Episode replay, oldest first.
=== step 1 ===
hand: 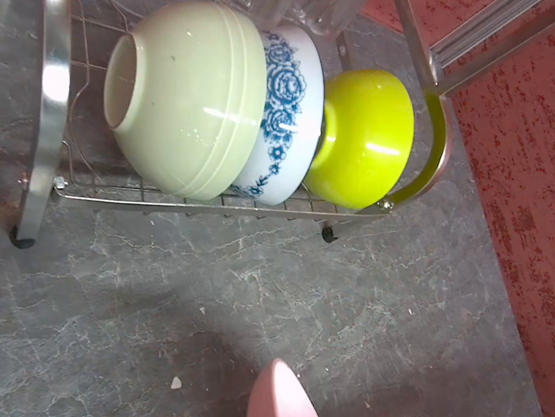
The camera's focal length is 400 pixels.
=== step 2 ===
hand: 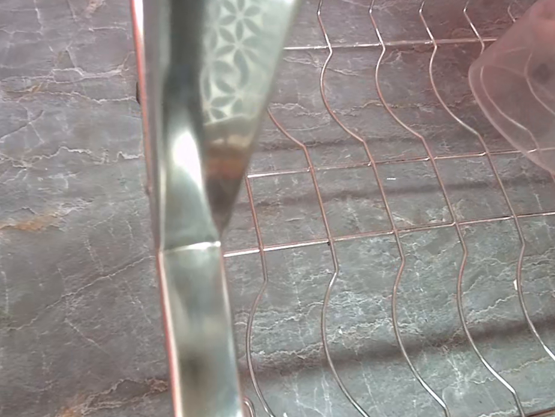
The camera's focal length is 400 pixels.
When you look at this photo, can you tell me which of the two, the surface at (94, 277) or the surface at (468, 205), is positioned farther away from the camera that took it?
the surface at (468, 205)
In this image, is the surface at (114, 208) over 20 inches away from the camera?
nope
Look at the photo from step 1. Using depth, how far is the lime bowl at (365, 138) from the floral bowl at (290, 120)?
3.5 inches
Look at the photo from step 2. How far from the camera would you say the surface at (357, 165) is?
11.2 inches
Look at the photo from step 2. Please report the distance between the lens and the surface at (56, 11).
10.9 inches
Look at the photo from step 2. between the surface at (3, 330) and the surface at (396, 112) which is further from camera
the surface at (396, 112)
